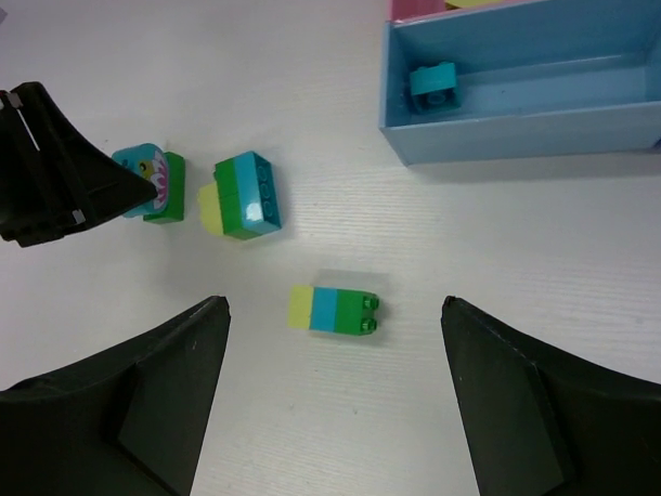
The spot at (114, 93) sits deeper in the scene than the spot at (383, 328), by 145 mm.
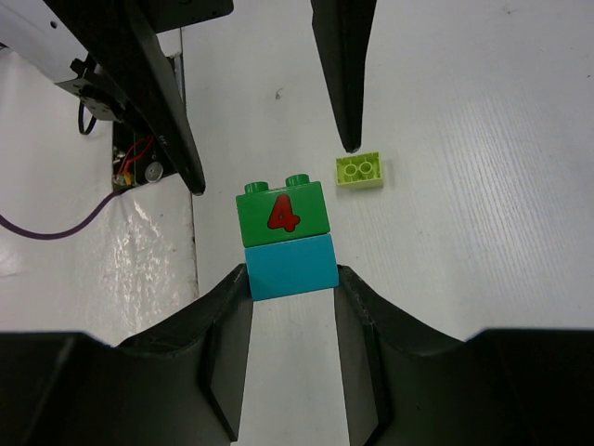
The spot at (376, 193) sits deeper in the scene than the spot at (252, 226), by 259 mm.
